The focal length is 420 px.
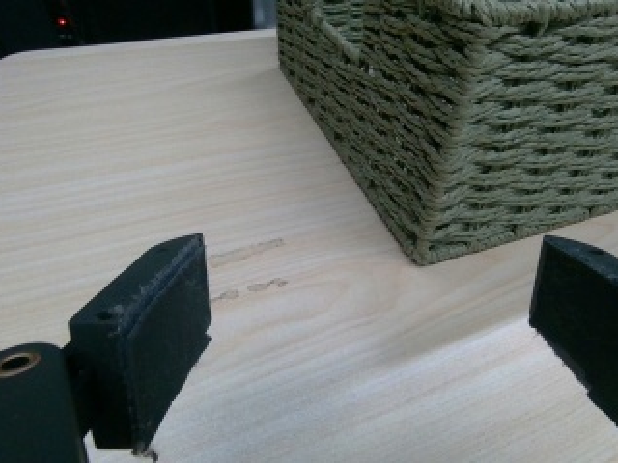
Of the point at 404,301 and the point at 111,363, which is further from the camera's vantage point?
the point at 404,301

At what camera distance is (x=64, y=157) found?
0.956 feet

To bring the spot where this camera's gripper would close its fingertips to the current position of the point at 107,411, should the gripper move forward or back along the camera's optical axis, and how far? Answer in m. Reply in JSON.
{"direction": "back", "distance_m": 0.042}

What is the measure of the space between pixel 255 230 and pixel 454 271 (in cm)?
11.1

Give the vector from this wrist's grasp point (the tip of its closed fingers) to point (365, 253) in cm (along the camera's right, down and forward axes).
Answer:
(1.5, 0.5, 11.5)

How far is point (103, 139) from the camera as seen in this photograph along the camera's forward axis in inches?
12.06

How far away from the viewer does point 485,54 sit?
0.493 feet

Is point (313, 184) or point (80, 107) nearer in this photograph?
point (313, 184)

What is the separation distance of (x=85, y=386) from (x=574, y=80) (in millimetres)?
202

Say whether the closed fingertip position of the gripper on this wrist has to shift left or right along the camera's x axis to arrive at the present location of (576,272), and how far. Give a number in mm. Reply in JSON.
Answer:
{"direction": "right", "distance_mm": 39}

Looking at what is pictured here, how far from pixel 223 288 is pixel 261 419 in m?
0.069

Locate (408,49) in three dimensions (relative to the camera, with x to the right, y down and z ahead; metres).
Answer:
(0.044, -0.081, 0.184)

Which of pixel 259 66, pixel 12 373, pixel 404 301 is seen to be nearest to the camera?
pixel 12 373

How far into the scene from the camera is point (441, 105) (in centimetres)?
17.0

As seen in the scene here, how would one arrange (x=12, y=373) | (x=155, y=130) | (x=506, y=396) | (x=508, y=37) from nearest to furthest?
(x=12, y=373) < (x=508, y=37) < (x=506, y=396) < (x=155, y=130)

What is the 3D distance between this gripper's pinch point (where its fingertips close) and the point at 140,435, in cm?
6.6

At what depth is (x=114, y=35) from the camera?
110.7 cm

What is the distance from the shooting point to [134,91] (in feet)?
1.171

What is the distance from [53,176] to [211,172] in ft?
0.328

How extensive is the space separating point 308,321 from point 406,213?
0.075 m

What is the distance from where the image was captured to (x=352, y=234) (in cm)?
23.8

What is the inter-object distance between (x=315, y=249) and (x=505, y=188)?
0.102 metres

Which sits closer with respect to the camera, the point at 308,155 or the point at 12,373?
the point at 12,373

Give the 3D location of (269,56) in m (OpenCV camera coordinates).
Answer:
(-0.037, -0.168, 0.406)

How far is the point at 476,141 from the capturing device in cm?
17.5

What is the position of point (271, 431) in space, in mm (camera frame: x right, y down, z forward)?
(-14, 78, 163)

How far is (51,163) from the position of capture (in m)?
0.287
